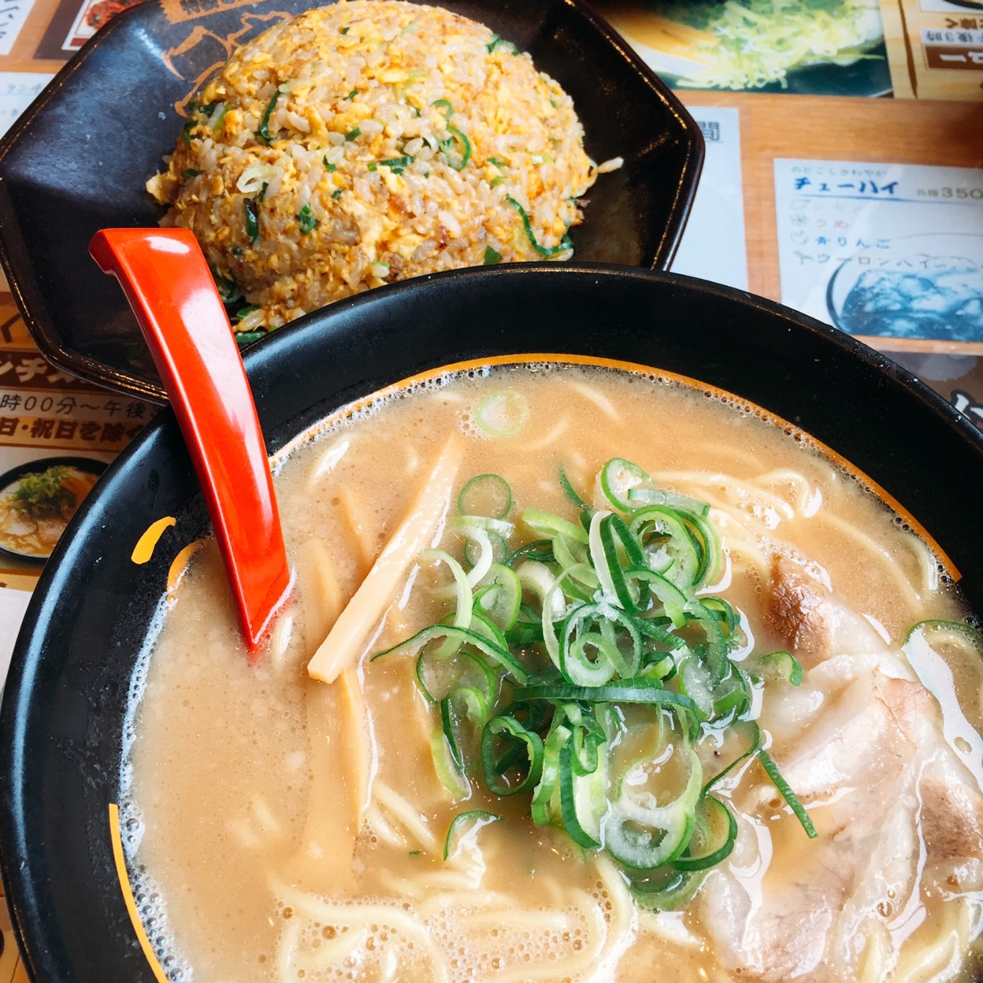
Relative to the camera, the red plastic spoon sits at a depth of 31.2 cm.
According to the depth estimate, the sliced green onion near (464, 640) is 31.8 cm from the camera.
